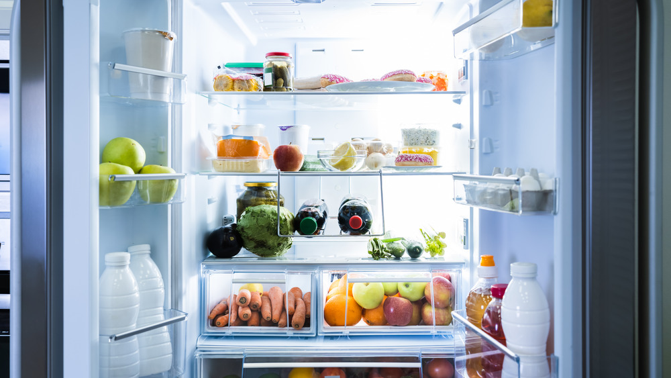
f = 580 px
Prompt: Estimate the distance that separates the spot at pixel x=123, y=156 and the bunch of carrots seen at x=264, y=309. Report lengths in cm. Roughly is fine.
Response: 53 centimetres

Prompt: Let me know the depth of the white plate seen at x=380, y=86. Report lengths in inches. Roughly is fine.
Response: 58 inches

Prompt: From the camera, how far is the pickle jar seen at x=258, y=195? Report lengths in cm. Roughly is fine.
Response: 157 centimetres

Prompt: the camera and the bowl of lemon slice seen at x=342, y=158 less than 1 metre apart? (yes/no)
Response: No

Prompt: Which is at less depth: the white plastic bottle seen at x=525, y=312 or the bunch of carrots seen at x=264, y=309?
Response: The white plastic bottle

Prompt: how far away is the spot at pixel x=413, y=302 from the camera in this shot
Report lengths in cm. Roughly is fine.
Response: 149 centimetres

